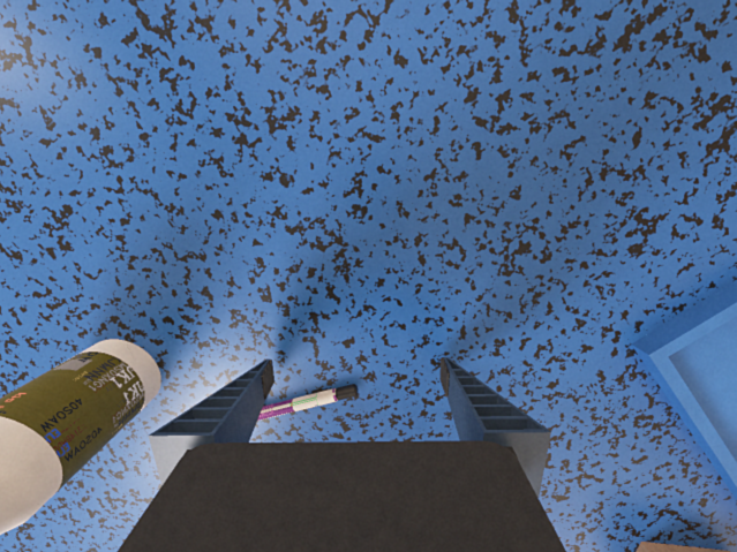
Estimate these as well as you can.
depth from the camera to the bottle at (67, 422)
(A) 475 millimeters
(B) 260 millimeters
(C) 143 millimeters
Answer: C
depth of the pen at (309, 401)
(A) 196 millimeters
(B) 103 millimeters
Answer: A
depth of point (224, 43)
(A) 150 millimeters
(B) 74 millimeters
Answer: A
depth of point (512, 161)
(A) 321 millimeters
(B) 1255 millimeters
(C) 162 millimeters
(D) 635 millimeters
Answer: C
